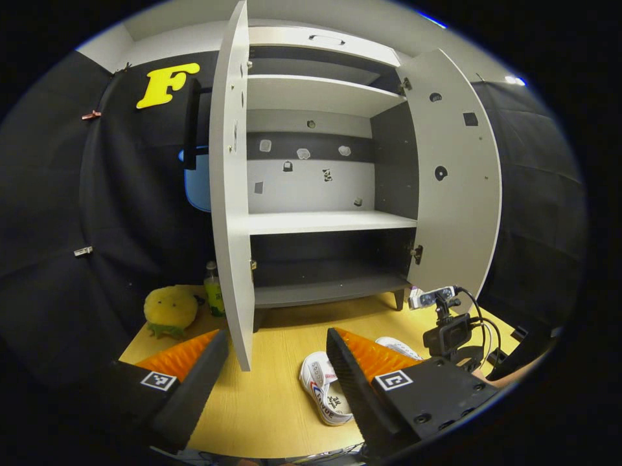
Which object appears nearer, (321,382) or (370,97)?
(321,382)

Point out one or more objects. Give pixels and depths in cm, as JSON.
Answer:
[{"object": "shoe cabinet", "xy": [324, 194], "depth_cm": 73.3}]

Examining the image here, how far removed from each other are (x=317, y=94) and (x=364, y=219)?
462mm

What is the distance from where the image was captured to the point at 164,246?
0.688 meters

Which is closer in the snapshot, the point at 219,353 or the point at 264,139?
the point at 219,353

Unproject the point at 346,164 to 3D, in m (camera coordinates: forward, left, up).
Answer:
(0.723, -0.140, 0.284)

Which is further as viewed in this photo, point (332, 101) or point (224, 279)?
point (332, 101)

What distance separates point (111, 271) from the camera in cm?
57.5

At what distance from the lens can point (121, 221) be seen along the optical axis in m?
0.593

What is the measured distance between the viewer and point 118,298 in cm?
58.3

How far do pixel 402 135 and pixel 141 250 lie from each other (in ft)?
3.602

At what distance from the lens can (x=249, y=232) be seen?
427mm

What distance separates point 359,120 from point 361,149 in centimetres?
14.0

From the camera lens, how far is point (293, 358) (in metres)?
0.407

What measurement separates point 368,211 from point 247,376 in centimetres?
69.3

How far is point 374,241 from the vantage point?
78.3 centimetres

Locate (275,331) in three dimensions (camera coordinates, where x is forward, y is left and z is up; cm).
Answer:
(50.8, 8.8, -30.9)

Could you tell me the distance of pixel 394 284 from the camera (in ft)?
1.841
